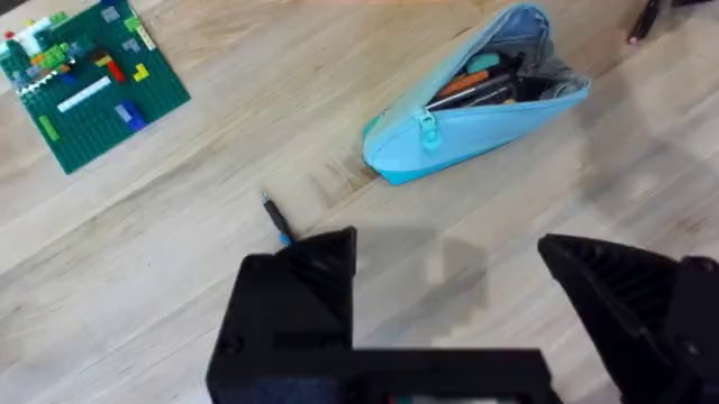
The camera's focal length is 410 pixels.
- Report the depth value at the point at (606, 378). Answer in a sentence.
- Looking through the camera, the point at (606, 378) is about 440 mm away.
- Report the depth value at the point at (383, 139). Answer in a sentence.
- Looking through the camera, the point at (383, 139) is about 403 mm away.
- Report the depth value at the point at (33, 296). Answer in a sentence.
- Looking through the camera, the point at (33, 296) is about 443 mm away.
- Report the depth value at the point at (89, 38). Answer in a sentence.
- Looking through the camera, the point at (89, 38) is about 450 mm away.
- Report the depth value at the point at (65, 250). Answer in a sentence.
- Looking through the camera, the point at (65, 250) is about 449 mm away.
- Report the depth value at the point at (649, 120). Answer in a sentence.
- Looking through the camera, the point at (649, 120) is about 478 mm away.
